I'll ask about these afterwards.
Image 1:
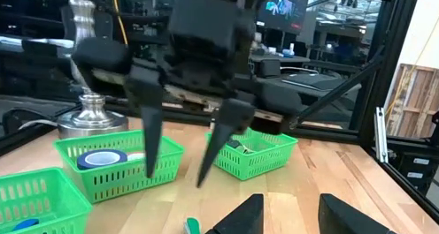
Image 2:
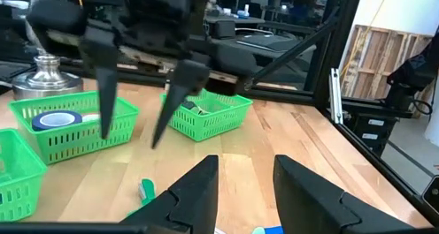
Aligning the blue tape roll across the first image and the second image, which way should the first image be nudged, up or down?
up

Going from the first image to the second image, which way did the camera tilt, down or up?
down

